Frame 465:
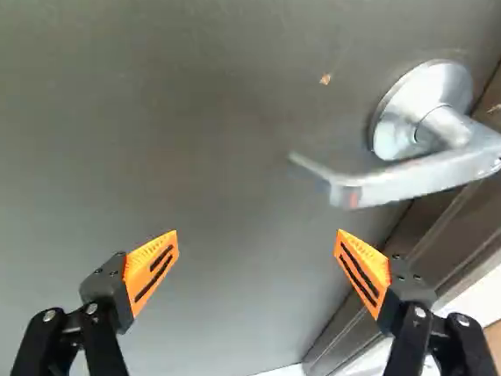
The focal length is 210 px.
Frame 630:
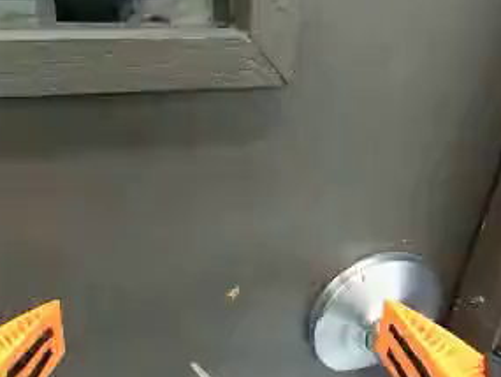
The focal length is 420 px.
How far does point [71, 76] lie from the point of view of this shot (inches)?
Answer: 6 in.
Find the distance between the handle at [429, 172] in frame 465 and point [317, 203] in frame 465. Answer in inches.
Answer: 4 in.
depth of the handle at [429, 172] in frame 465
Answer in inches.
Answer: 5 in.
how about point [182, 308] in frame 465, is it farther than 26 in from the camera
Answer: No.
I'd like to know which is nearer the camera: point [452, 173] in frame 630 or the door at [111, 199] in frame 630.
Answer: The door at [111, 199] in frame 630.
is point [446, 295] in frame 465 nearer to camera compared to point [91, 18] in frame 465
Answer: No.
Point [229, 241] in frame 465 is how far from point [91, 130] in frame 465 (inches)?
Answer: 6 in.
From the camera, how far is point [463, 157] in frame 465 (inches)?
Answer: 5 in.
